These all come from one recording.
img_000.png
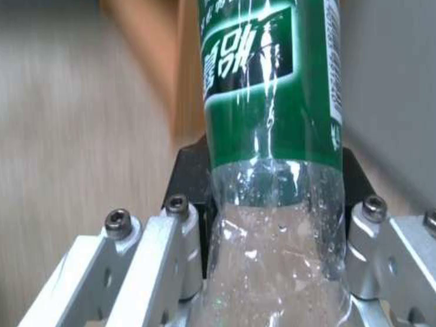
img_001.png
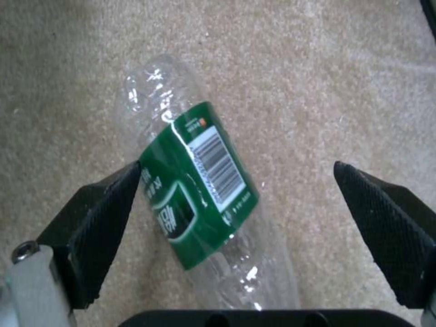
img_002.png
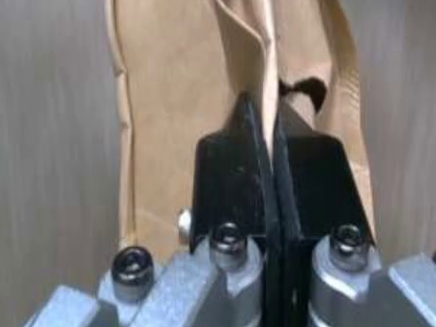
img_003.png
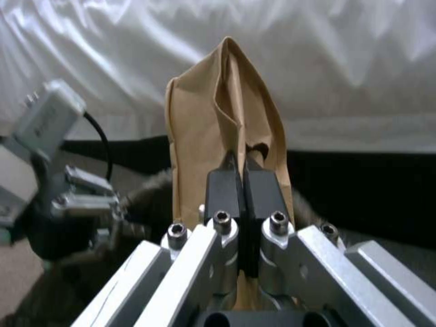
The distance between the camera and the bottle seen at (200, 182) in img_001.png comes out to 13.7 centimeters.
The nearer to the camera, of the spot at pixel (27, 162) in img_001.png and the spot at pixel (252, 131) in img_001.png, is the spot at pixel (27, 162) in img_001.png.
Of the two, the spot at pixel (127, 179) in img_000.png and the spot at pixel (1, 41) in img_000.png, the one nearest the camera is the spot at pixel (127, 179) in img_000.png.
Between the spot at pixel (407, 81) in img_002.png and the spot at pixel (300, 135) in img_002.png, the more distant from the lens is the spot at pixel (407, 81) in img_002.png.
